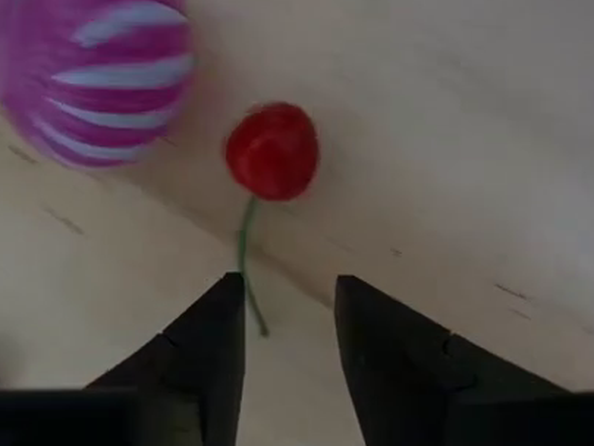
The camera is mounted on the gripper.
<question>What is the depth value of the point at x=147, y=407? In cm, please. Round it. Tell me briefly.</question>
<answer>It's roughly 4 centimetres from the lens.</answer>
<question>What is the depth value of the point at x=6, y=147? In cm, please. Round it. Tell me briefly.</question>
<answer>It's roughly 14 centimetres from the lens.</answer>
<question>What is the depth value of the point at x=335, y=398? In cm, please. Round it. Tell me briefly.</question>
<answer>It's roughly 14 centimetres from the lens.</answer>
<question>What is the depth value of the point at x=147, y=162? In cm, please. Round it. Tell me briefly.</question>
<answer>It's roughly 14 centimetres from the lens.</answer>
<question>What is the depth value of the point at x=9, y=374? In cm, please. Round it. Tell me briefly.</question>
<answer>It's roughly 15 centimetres from the lens.</answer>
